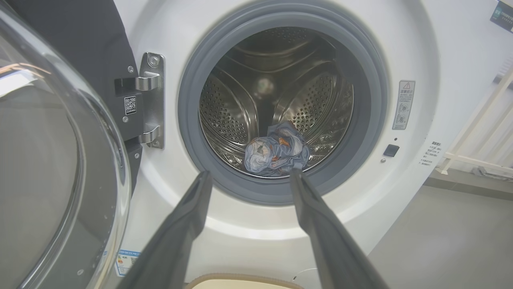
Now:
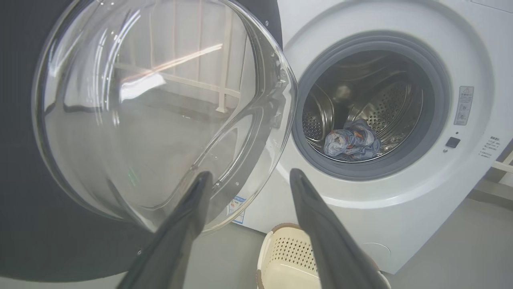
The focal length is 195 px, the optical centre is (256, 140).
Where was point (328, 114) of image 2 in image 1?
[251, 112]
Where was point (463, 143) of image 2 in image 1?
[402, 151]
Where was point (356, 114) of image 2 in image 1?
[281, 112]
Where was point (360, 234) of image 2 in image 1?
[295, 264]
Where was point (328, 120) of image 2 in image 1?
[251, 120]
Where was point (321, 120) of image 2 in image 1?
[244, 120]
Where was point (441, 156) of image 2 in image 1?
[379, 168]
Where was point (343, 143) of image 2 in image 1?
[267, 155]
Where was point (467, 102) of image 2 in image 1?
[407, 101]
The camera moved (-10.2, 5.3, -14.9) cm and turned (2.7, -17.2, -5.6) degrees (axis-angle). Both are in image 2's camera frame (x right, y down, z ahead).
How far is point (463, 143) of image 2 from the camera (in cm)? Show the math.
Same point in image 1: (402, 151)
Lens distortion: too large to triangulate
Estimated depth: about 39.2 cm
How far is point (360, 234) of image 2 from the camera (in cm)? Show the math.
Same point in image 1: (295, 264)
Lens distortion: small
Corrected for the turn = (295, 264) rotated by (-2.7, 17.2, 5.6) degrees = (349, 299)
Disparity in y = 299 - 234 = 65 px
Pixels from centre = 299 - 140 = 159 px
Depth = (focal length * move down - pixels from centre * move ahead) / disparity = (195 * 5.3 - 159 * (-14.9)) / 65 = (1033.5 - (-2369.1)) / 65 = 3402.6 / 65 = 52.3 cm
